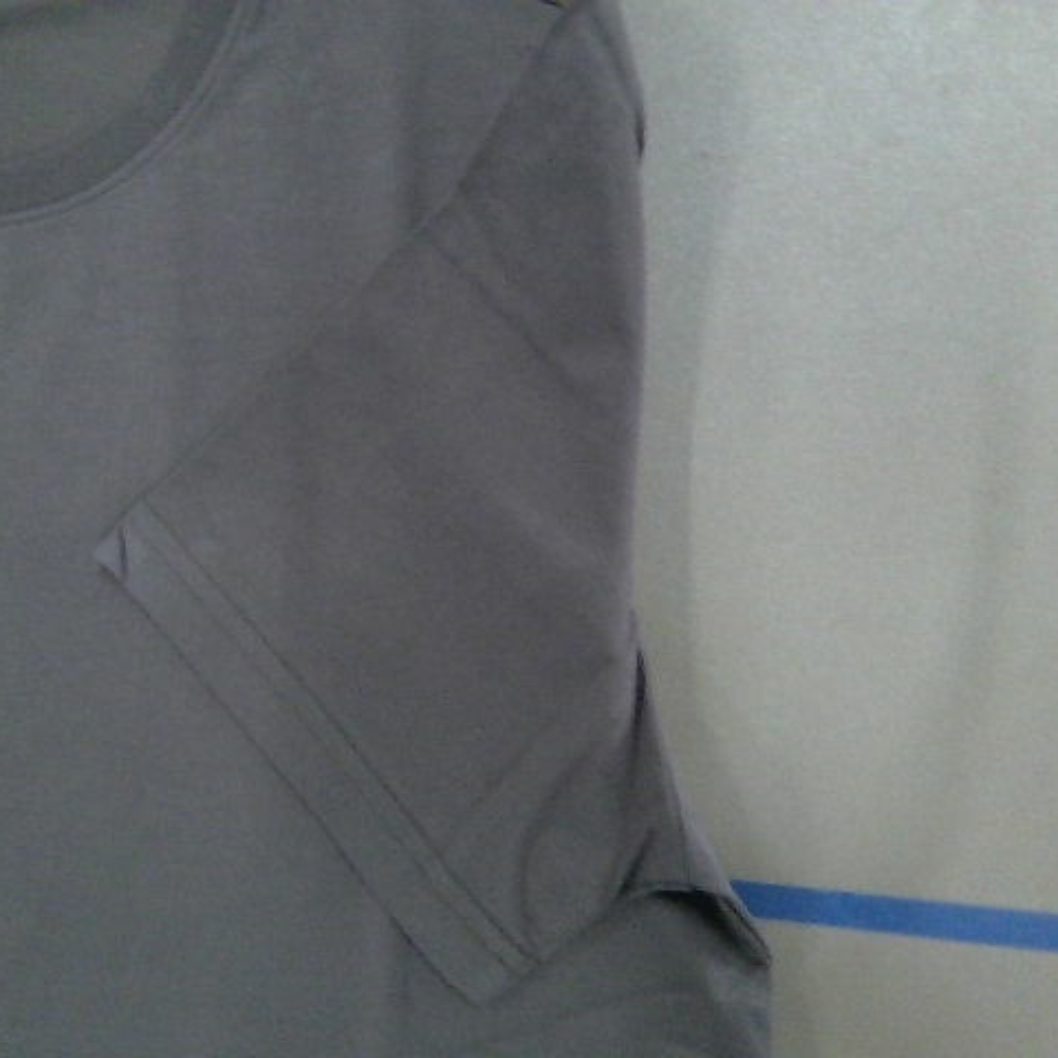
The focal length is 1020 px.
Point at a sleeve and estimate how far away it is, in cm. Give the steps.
Pixel: (384, 560)
Edges: (104, 566), (631, 488)
Size in pixels = sqrt((631 - 104)^2 + (566 - 488)^2) = 533 px
Actual size: about 15.9 cm
Distance from the camera = focal length * actual size / size in pixels = 1020 * 15.9 / 533 = 30.4 cm
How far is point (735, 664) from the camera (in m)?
0.275
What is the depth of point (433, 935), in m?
0.286
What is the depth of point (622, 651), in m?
0.279
